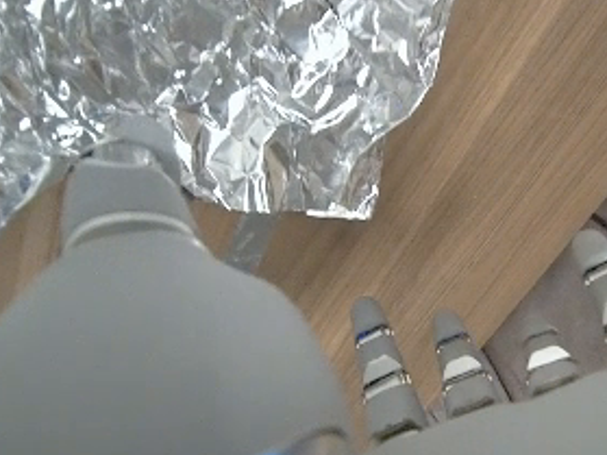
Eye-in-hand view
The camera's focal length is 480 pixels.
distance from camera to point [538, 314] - 39 cm
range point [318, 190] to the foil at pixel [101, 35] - 8 cm
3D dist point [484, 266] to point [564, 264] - 9 cm
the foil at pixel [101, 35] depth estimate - 17 cm
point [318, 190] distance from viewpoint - 20 cm
